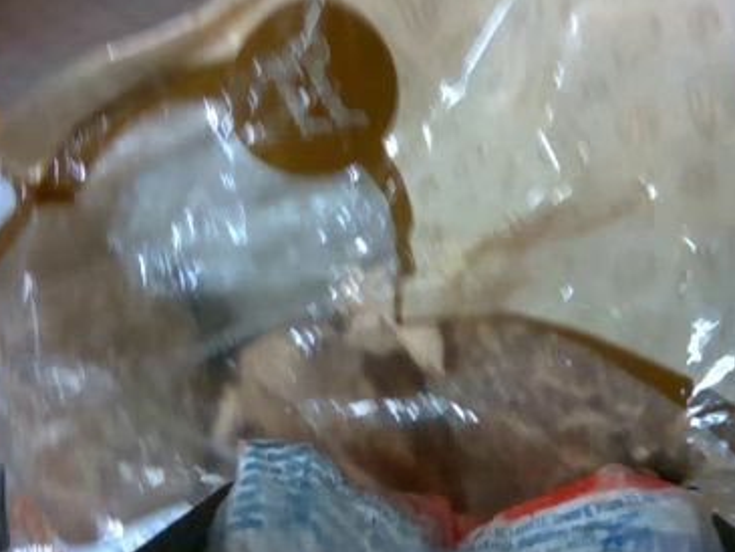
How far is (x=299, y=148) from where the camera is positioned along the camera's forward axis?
122 mm

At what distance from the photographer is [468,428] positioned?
12.4 cm

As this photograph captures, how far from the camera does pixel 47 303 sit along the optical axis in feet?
0.48

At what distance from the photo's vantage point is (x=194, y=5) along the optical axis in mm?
118

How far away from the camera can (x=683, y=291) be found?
10.5cm

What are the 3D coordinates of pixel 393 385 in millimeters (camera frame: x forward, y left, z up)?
(127, -6, -21)

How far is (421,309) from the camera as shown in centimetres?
12.1

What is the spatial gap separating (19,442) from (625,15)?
15.3cm

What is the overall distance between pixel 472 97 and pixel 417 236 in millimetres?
26

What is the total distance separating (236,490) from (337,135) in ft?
0.20

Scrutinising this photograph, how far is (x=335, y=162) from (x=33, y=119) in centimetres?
6.3

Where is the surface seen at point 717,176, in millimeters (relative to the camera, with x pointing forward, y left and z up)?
(99, -57, 16)

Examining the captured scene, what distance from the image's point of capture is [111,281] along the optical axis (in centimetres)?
14.2

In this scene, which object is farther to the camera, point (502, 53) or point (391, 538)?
point (502, 53)

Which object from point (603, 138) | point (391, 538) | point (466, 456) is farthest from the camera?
point (466, 456)

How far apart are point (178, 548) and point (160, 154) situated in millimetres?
80

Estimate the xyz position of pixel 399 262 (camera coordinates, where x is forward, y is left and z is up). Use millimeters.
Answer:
(120, -6, 2)

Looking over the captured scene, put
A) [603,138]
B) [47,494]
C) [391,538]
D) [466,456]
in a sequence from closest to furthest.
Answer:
1. [391,538]
2. [603,138]
3. [466,456]
4. [47,494]

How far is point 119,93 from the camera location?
13.0cm

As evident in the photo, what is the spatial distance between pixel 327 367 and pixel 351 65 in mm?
57

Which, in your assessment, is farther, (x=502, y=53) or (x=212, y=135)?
(x=212, y=135)

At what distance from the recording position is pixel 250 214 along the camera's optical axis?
0.421 feet
